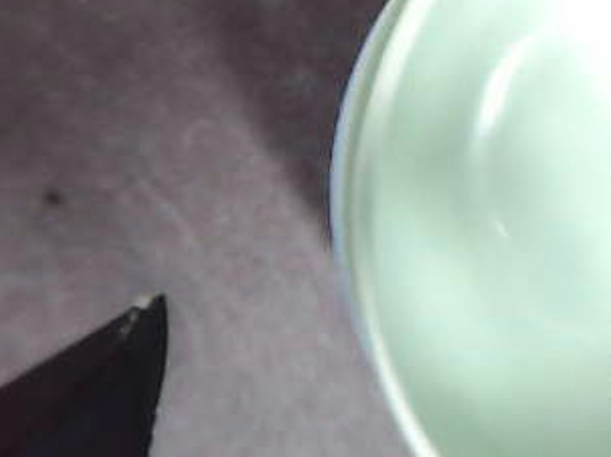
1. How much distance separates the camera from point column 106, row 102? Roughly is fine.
9 inches or so.
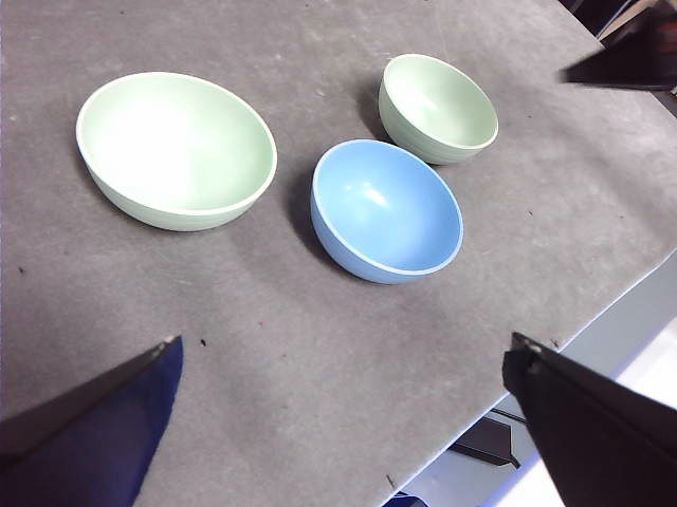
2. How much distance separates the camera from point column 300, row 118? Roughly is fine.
19 inches or so.
